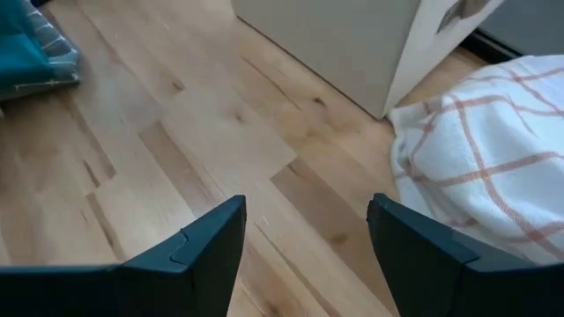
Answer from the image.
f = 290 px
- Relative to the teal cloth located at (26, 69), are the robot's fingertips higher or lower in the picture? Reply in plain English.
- The robot's fingertips are lower in the picture.
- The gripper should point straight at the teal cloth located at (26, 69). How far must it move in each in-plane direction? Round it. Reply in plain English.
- Shift 33 cm left and 4 cm up.
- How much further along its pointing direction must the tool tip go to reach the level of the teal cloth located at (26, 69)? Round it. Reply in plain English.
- Around 27 cm to go.
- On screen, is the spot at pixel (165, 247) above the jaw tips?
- No.
